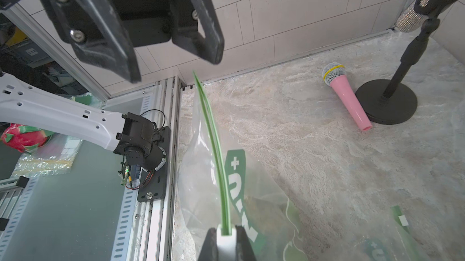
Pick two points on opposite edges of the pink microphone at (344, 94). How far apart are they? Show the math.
Actual size ≈ 16.6 cm
Edge pixels: (329, 63), (360, 128)
Size in the image = √((360 − 329)² + (128 − 63)²) = 72 px
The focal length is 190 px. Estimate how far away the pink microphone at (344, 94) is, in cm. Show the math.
Distance = focal length × actual size / size in the image = 190 × 16.6 / 72 = 43.8 cm
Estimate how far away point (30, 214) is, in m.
0.556
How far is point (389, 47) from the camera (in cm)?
51.8
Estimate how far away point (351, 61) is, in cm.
52.9
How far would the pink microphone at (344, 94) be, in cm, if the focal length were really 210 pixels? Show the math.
Distance = focal length × actual size / size in the image = 210 × 16.6 / 72 = 48.4 cm
